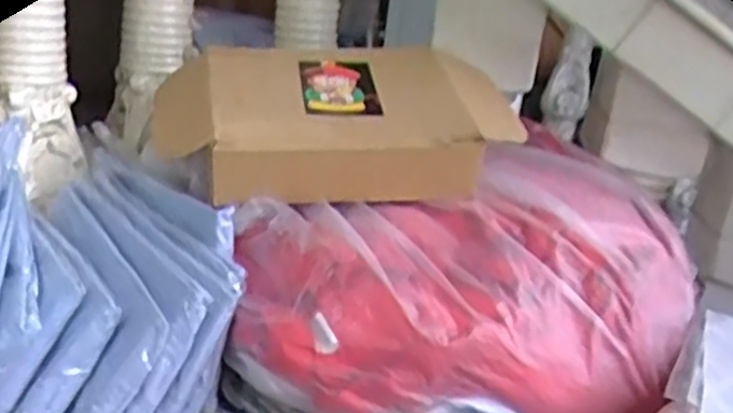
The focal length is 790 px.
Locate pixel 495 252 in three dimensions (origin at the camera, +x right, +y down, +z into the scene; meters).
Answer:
(0.121, 0.044, 0.746)

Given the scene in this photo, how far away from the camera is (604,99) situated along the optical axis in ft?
3.35

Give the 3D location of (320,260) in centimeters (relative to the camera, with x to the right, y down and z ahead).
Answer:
(-4.0, 4.7, 69.8)

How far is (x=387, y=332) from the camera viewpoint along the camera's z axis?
0.68m

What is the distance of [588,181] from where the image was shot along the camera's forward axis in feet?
2.95

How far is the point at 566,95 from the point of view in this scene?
2259 mm

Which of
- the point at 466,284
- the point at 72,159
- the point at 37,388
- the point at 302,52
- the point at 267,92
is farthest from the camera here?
the point at 302,52

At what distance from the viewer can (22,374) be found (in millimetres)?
641

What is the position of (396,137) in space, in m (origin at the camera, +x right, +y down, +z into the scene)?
(0.029, -0.067, 0.772)

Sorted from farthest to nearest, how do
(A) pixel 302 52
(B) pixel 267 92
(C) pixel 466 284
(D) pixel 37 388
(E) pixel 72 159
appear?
(A) pixel 302 52 > (E) pixel 72 159 > (B) pixel 267 92 > (C) pixel 466 284 > (D) pixel 37 388

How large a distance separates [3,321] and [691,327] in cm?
66.8

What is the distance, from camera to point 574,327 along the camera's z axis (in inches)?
28.99

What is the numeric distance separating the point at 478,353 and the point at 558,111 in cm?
177.0

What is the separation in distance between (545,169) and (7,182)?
1.851ft

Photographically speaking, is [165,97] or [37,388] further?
[165,97]

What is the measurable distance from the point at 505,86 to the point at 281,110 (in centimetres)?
36.8

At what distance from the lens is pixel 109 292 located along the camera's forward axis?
0.68 meters

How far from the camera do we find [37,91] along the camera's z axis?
83.2 cm

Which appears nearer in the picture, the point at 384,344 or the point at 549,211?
the point at 384,344

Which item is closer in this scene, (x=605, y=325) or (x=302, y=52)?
(x=605, y=325)

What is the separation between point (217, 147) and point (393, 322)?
0.23 meters

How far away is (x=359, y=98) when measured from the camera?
81.3 centimetres

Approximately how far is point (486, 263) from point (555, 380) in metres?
0.12
